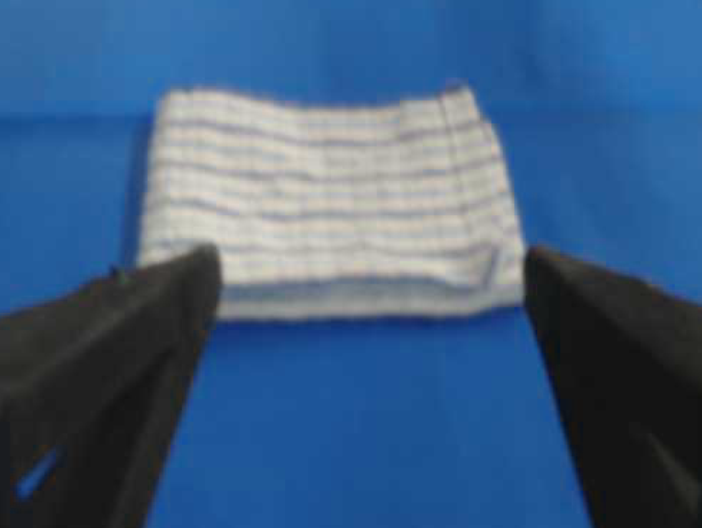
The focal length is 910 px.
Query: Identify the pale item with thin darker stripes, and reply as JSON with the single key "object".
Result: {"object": "folded cloth"}
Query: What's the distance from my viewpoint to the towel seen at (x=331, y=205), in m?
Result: 0.476
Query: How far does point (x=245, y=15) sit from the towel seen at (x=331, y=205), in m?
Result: 0.183
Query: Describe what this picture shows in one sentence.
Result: A pale striped cloth lies folded on a blue surface, with two dark gripper fingers reaching in from the left and right.
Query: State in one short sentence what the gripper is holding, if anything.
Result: The gripper does not appear to be holding anything, as its fingers are wide apart.
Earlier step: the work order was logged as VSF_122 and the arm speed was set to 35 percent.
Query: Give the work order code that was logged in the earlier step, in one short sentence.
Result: The work order was logged as VSF_122.
